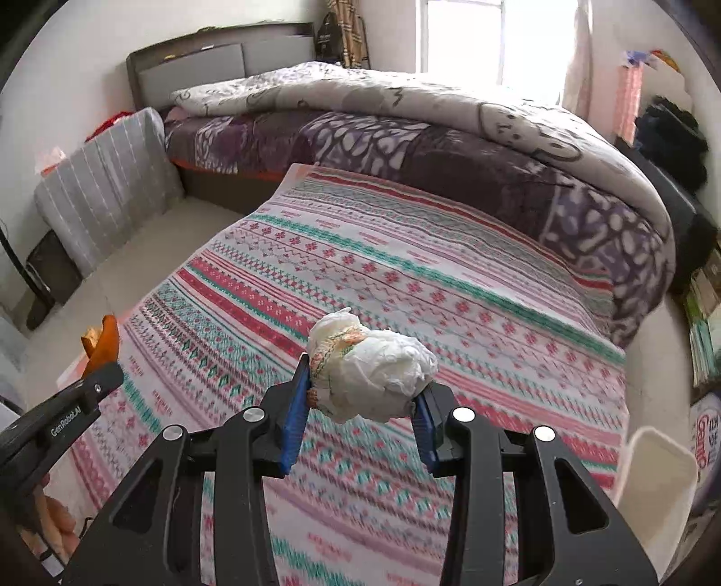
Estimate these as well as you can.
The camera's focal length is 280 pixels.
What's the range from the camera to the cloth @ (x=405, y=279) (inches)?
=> 12.1 inches.
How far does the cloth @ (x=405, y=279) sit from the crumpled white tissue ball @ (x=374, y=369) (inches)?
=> 8.8 inches.
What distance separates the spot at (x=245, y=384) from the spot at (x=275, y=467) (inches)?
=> 8.0 inches.
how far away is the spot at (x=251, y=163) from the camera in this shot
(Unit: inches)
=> 25.7 inches.
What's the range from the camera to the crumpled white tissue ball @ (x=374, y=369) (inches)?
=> 3.7 inches.
